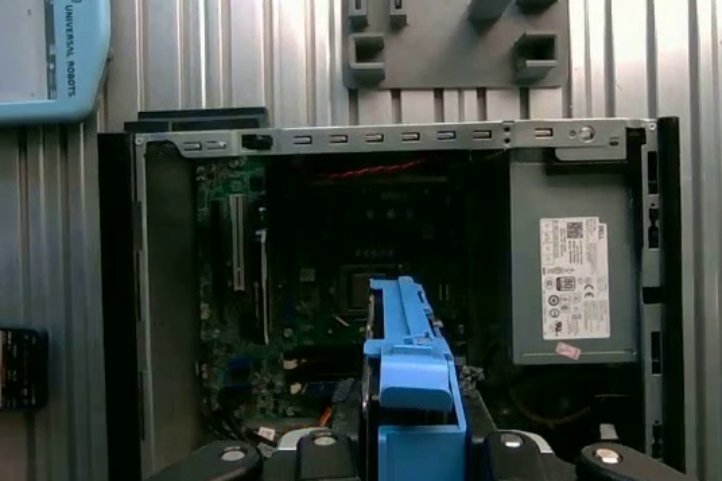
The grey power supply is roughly 8.0 centimetres across.
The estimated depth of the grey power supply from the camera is 33.8 centimetres.
